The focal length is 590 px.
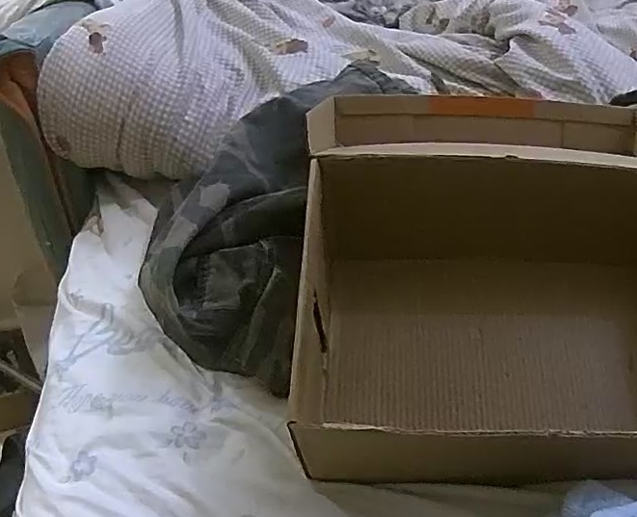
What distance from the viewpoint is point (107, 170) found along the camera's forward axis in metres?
0.682

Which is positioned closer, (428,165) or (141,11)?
(428,165)

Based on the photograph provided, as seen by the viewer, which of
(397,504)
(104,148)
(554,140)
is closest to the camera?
(397,504)

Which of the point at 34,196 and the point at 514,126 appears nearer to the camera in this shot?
the point at 514,126

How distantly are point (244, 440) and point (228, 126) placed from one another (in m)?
0.346

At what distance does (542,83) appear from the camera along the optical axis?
23.84 inches

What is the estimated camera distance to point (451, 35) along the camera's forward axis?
846mm

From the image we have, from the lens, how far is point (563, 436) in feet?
0.828

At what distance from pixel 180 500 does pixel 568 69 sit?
57.0cm

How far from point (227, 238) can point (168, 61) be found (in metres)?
0.260

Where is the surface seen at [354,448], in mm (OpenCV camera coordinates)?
(17, 94, 283)

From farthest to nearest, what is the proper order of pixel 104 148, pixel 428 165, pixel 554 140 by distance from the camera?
1. pixel 104 148
2. pixel 554 140
3. pixel 428 165

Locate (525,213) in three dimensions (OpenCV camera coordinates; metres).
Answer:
(0.143, -0.035, 0.398)

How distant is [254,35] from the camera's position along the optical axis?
2.412ft

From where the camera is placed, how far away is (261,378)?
1.318 ft

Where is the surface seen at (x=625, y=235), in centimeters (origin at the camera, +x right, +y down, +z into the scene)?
(22.6, -2.5, 40.1)

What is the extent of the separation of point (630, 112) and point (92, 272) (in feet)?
1.763

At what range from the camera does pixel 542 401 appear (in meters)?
0.364

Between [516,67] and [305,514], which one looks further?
[516,67]

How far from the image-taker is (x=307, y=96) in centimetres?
57.3

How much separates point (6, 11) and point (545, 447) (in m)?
0.811

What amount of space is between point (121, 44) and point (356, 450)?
49.5 cm

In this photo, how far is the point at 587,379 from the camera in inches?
14.61
